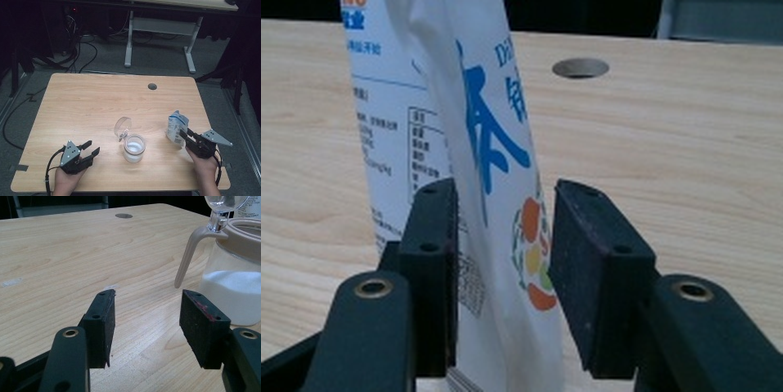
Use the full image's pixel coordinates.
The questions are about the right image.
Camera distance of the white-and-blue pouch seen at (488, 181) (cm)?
I'd say 9.8cm.

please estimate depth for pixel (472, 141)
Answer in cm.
The camera is 9.6cm from pixel (472, 141).

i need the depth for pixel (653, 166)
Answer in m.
0.284m or so.

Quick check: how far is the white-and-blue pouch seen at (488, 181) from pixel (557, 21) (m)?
Estimated: 1.689m.

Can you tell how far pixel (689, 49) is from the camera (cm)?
Around 43.3cm.

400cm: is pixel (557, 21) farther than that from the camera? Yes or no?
No

